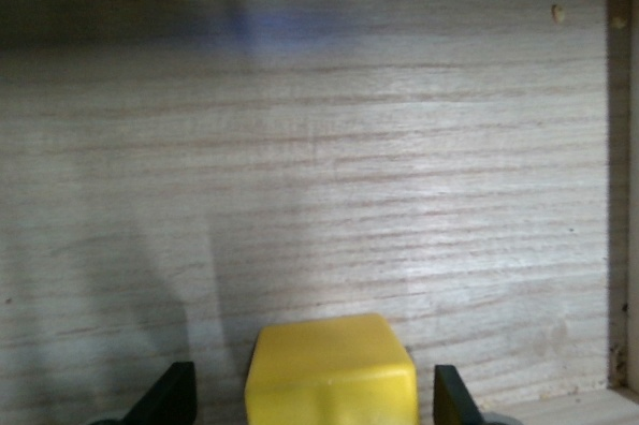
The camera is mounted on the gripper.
<question>What's the spacing between the jaw tips and the block @ (330, 396)? No need to be exact.</question>
<answer>Roughly 4 centimetres.</answer>
